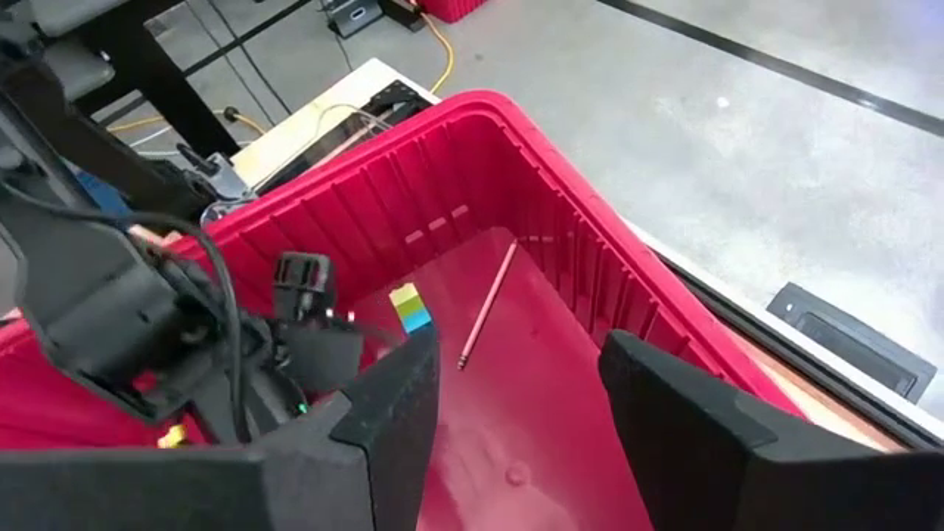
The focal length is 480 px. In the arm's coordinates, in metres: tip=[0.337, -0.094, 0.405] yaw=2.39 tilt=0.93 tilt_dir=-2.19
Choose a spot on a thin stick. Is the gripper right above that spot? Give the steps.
Thin stick: at (487, 304)
Where the gripper would land: (564, 507)
Gap right in the image: about -0.067 m
Gap up in the image: about 0.200 m
Image right, in the arm's axes = (cos(yaw), sin(yaw)) = (cos(2.39), sin(2.39)) = (-0.731, 0.683)
Image up, in the arm's axes = (-sin(yaw), cos(yaw)) = (-0.683, -0.731)
Move = gap right * image right + gap up * image up = -0.067 * (-0.731, 0.683) + 0.200 * (-0.683, -0.731) = (-0.088, -0.192) m
Goal = tip + move = (0.337, -0.094) + (-0.088, -0.192) = (0.249, -0.286) m
Distance to move = sqrt((-0.088)^2 + (-0.192)^2) = 0.211 m
Lined up (within 0.02 m)? 0.211 >= 0.02, so no
